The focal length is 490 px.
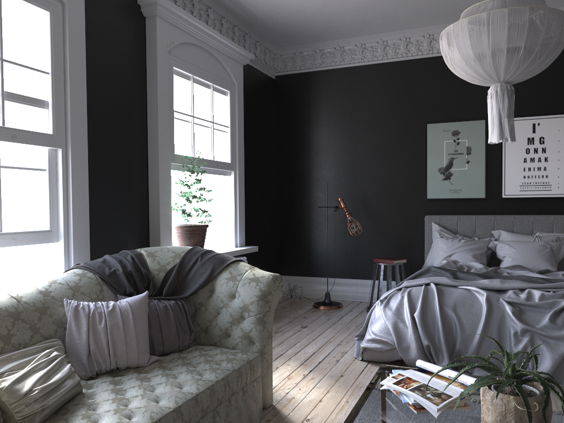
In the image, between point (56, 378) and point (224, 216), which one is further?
point (224, 216)

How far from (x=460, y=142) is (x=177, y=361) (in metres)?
5.14

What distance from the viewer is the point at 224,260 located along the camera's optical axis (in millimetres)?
3730

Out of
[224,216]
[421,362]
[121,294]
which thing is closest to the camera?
[421,362]

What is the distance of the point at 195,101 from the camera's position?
18.1ft

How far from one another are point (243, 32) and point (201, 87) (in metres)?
1.51

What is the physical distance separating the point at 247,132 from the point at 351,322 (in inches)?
117

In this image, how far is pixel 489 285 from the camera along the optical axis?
4447mm

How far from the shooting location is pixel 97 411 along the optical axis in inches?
94.4

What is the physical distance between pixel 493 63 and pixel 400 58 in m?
4.22

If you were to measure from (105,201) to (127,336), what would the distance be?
5.58 feet

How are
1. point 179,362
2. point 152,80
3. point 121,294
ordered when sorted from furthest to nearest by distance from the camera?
point 152,80
point 121,294
point 179,362

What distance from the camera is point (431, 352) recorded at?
13.4ft

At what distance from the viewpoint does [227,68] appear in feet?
20.0

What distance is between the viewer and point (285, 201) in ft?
25.6

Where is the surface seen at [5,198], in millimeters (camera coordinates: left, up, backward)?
(1919, 157, -3386)

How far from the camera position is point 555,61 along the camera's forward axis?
6.29 m

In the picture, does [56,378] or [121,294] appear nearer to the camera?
[56,378]

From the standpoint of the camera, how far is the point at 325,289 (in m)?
7.56

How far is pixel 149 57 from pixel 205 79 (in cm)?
93

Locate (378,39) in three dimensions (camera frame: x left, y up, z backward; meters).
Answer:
(-1.39, 2.62, -7.06)

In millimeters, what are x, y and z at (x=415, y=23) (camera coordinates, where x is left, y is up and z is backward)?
(-1818, 2686, -6649)

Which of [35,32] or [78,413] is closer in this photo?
[78,413]
